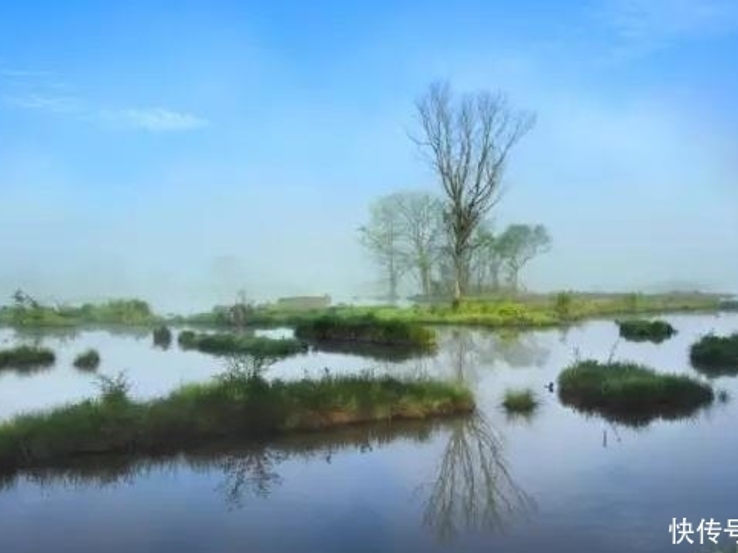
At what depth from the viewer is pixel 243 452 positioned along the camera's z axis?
16880 millimetres

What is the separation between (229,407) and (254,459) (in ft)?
7.28

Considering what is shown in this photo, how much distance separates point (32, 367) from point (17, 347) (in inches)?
148

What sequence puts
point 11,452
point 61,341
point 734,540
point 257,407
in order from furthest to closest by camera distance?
point 61,341 → point 257,407 → point 11,452 → point 734,540

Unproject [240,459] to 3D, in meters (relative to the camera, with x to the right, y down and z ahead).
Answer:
(-2.41, 3.43, 16.43)

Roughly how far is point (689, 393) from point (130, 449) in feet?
45.6

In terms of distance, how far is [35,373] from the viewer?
30117mm

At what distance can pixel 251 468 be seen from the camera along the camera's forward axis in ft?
51.9

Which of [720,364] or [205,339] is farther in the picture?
[205,339]

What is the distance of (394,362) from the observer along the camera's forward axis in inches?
1258

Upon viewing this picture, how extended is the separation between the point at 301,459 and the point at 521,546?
608 cm

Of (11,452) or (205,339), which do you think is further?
(205,339)

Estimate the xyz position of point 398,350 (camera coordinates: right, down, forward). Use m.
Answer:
(1.26, 3.21, 37.83)

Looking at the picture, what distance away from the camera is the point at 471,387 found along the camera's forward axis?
84.6 feet

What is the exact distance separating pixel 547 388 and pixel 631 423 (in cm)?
521

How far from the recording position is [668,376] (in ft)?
75.2

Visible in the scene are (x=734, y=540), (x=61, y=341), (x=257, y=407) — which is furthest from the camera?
(x=61, y=341)

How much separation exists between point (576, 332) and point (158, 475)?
3425 cm

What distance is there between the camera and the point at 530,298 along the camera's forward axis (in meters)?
71.7

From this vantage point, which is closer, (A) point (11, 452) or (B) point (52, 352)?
(A) point (11, 452)

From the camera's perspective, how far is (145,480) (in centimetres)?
1492

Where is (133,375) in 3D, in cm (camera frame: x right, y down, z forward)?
(-770, 323, 2866)

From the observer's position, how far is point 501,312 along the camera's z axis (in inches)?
2139
